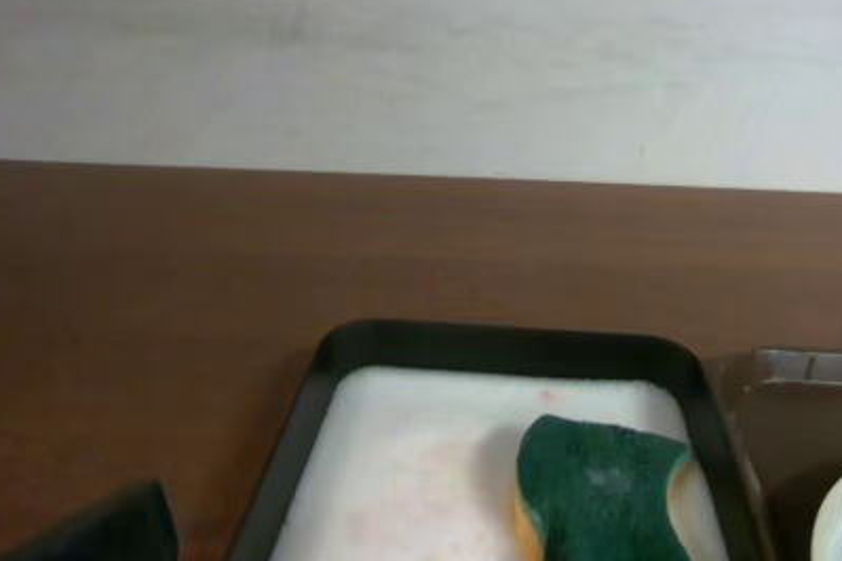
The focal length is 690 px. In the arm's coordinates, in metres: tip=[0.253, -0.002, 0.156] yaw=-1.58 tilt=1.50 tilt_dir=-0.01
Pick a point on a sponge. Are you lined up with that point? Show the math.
Sponge: pixel (610, 519)
Where the gripper would land if lowered straight down: below the picture
Offset right in the picture ≈ 0.046 m
Offset up in the picture ≈ 0.115 m
Picture right, in the arm's axes = (cos(yaw), sin(yaw)) = (cos(-1.58), sin(-1.58)) = (-0.009, -1.000)
Picture up, in the arm's axes = (-sin(yaw), cos(yaw)) = (1.000, -0.009)
Move = offset right * picture right + offset up * picture up = 0.046 * (-0.009, -1.000) + 0.115 * (1.000, -0.009) = (0.115, -0.047) m
New position = tip + move = (0.253, -0.002) + (0.115, -0.047) = (0.368, -0.049) m
Length of the move = sqrt(0.115^2 + (-0.047)^2) = 0.124 m
Lined up (within 0.02 m)? 0.124 >= 0.02, so no
